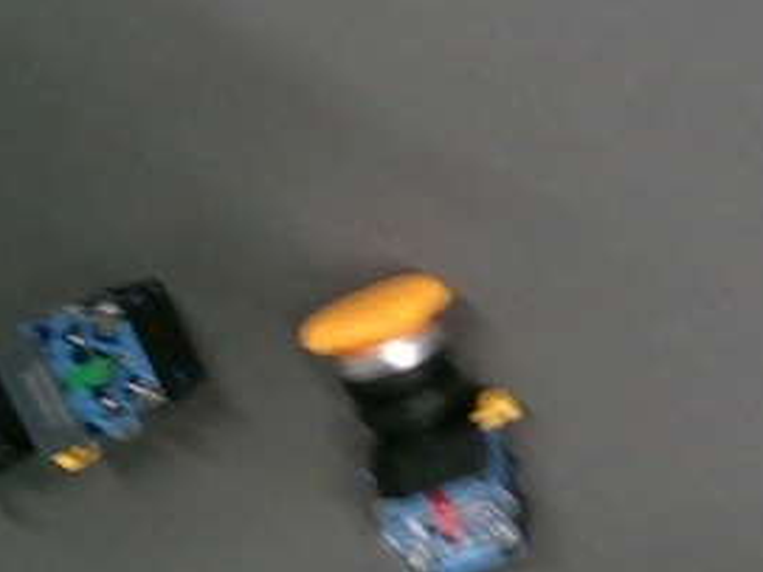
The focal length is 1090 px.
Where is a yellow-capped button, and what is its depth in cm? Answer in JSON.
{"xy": [406, 305], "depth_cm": 28.1}
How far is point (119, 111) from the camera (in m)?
0.298
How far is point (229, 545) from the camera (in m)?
0.318
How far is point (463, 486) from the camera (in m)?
0.284
